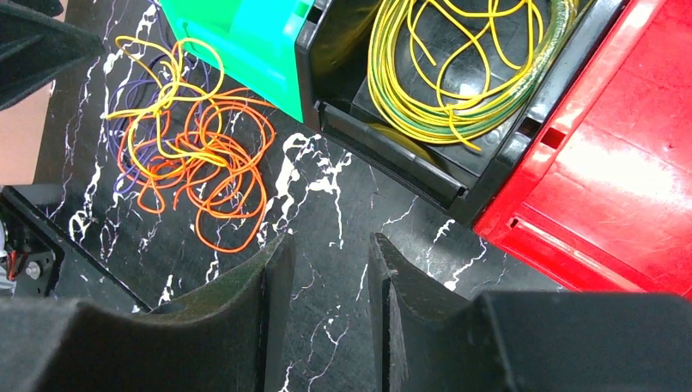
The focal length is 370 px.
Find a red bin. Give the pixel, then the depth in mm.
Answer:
[619,184], 200 mm

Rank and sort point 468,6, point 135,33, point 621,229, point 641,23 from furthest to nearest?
point 135,33
point 468,6
point 621,229
point 641,23

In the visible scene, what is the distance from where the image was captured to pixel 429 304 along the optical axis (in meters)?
0.073

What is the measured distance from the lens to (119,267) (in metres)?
0.362

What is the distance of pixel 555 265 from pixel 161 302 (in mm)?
324

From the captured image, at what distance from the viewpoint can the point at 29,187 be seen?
1.349 feet

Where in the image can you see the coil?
(464,64)

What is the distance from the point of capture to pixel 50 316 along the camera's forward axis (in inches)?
1.29

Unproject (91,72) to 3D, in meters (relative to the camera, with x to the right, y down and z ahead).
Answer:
(-0.248, -0.120, 0.360)

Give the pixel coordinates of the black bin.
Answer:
(387, 150)

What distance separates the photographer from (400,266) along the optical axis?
10.3 cm

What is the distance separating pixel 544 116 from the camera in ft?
0.480

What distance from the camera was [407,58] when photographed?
0.238 m

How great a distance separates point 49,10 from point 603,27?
0.341m

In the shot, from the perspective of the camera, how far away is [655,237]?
0.195 m

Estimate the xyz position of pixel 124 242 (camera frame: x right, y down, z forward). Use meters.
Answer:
(-0.213, 0.045, 0.357)

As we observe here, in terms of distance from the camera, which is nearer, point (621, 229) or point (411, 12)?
point (621, 229)

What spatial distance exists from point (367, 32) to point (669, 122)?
171 mm

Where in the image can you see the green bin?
(241,29)

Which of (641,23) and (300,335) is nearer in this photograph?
(641,23)

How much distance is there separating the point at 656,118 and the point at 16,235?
0.584 metres
